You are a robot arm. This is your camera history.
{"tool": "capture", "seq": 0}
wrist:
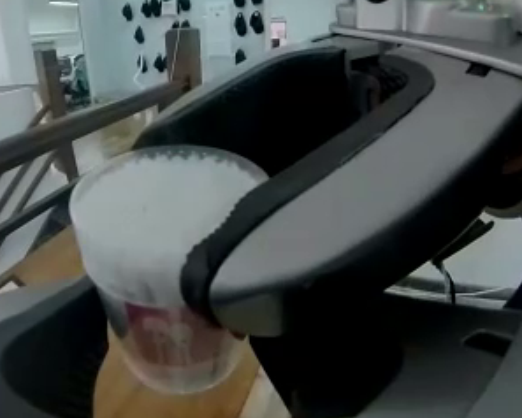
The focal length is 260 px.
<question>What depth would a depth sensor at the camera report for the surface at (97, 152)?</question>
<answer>2.94 m.</answer>
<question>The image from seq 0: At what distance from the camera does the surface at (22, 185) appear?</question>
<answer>I'd say 1.57 m.</answer>
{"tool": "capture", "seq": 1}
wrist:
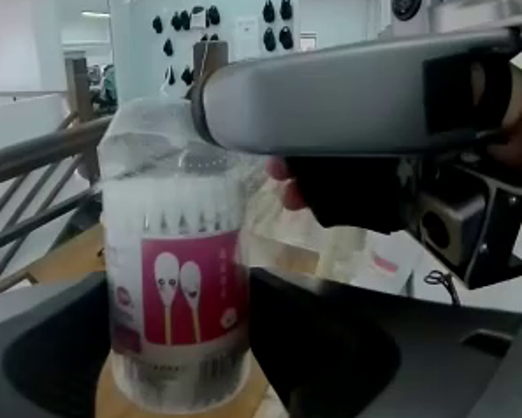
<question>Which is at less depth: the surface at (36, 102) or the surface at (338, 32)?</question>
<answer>Pretty sure it's the surface at (36, 102).</answer>
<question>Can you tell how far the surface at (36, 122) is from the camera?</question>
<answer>Estimated at 1.53 m.</answer>
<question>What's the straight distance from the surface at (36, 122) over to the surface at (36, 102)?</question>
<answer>That's roughly 0.17 m.</answer>
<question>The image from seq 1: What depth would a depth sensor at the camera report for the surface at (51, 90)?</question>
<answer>Depth: 2.20 m.</answer>
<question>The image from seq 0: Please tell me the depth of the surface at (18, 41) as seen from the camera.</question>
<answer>It's about 1.69 m away.</answer>
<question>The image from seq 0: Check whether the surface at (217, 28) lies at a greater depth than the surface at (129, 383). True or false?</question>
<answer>True</answer>
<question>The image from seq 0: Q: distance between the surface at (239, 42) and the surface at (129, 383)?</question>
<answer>That's roughly 3.22 m.</answer>
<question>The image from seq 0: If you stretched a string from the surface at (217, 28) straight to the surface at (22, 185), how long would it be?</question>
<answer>roughly 2.73 m</answer>
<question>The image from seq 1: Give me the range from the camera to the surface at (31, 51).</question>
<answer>It's about 1.88 m away.</answer>
